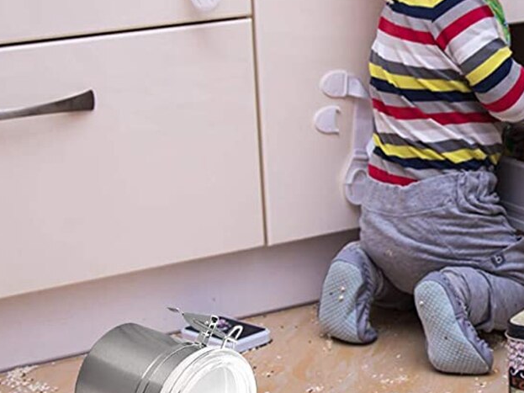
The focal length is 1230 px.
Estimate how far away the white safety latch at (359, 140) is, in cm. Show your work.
Endpoints: (347, 71), (347, 202)
Real span ≈ 16.7 cm
Apparent span = 202 - 71 = 131 px
Distance = focal length · real span / apparent span = 1230 · 16.7 / 131 = 156.8 cm
